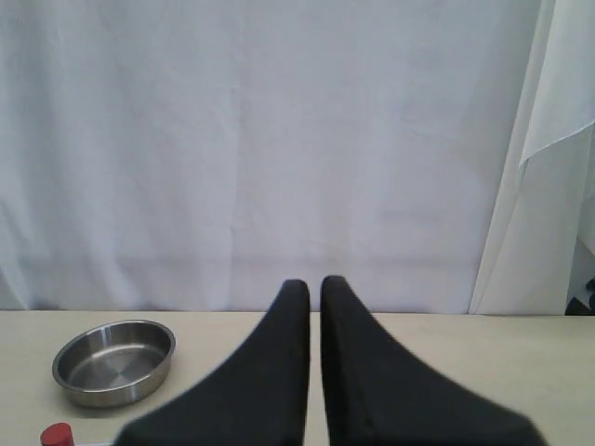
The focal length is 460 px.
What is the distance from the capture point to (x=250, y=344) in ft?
0.27

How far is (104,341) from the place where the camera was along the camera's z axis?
78.7cm

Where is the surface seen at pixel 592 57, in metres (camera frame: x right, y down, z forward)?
(0.431, -0.216, 0.674)

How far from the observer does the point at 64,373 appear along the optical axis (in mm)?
701

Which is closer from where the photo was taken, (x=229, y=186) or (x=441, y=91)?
(x=441, y=91)

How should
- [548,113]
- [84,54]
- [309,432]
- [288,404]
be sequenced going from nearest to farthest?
[288,404] < [309,432] < [548,113] < [84,54]

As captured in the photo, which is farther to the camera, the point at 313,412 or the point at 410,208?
the point at 410,208

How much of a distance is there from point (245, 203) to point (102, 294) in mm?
352

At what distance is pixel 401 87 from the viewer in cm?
76.5

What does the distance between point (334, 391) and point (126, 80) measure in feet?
2.58

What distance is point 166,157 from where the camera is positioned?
0.82 metres

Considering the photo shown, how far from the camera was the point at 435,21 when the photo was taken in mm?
729

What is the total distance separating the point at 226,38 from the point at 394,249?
48.0 cm

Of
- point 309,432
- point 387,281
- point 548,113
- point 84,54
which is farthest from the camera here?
point 387,281

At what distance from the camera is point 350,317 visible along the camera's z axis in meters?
0.09

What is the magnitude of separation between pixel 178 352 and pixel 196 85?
457 millimetres

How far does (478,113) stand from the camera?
0.78 meters

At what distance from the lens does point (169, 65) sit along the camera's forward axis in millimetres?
765

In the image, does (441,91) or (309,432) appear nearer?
(309,432)

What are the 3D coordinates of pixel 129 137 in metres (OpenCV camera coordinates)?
(-0.293, -0.118, 0.808)

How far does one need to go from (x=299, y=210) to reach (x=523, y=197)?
0.40 m

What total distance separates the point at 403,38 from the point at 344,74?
0.11 metres

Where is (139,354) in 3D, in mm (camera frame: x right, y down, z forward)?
(-267, 254, 784)
